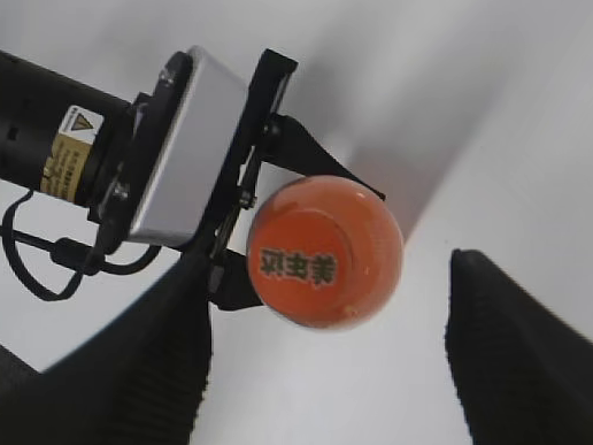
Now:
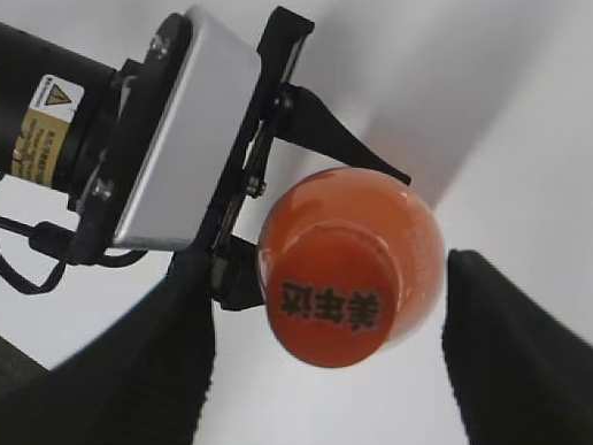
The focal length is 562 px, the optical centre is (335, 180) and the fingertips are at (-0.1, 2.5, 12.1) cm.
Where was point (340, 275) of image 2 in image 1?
[306, 241]
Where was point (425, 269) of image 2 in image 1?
[382, 253]
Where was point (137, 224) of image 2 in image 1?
[148, 219]
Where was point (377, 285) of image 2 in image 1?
[335, 251]
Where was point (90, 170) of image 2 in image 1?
[108, 182]
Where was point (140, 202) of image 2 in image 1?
[151, 201]
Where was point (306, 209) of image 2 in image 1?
[285, 210]
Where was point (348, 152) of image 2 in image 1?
[325, 169]
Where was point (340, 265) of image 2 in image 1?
[306, 233]
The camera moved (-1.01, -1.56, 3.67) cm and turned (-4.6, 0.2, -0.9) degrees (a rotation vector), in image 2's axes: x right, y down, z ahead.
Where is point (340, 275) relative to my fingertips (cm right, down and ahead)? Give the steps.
Match in image 1: (306, 241)
Lens distortion: small
Without the rotation = (306, 241) rotated by (4.6, -0.2, 0.9) degrees = (304, 195)
Shift in y = 195 − 275 = -80 px
Pixels from centre = 195 − 180 = 15 px
Depth = (focal length × move down − pixels from centre × move ahead) ÷ shift = (562 × (-1.56) − 15 × 3.67) ÷ (-80) = (-876.72 − 55.05) ÷ (-80) = -931.77 ÷ (-80) = 11.6 cm
Right of the camera = (x − centre x) × depth ÷ focal length = (340 − 335) × 11.6 ÷ 562 = 0.1 cm
Down from the camera = (y − centre y) × depth ÷ focal length = (275 − 180) × 11.6 ÷ 562 = 2.0 cm
From the fingertips = (right, down, depth) − fingertips = (0.1, 2.0, 11.6) − (-0.1, 2.5, 12.1) = (0.2, -0.5, -0.5) cm
Between the fingers? yes
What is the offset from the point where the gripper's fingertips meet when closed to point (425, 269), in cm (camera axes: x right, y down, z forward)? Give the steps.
Match in image 1: (382, 253)
Lens distortion: small
Without the rotation = (382, 253) rotated by (4.6, -0.2, 0.9) degrees = (379, 208)
Shift in y = 208 − 269 = -61 px
Pixels from centre = 208 − 180 = 28 px
Depth = (focal length × move down − pixels from centre × move ahead) ÷ shift = (562 × (-1.56) − 28 × 3.67) ÷ (-61) = (-876.72 − 102.76) ÷ (-61) = -979.48 ÷ (-61) = 16.1 cm
Right of the camera = (x − centre x) × depth ÷ focal length = (425 − 335) × 16.1 ÷ 562 = 2.6 cm
Down from the camera = (y − centre y) × depth ÷ focal length = (269 − 180) × 16.1 ÷ 562 = 2.5 cm
From the fingertips = (right, down, depth) − fingertips = (2.6, 2.5, 16.1) − (-0.1, 2.5, 12.1) = (2.7, 0.0, 4.0) cm
Between the fingers? no
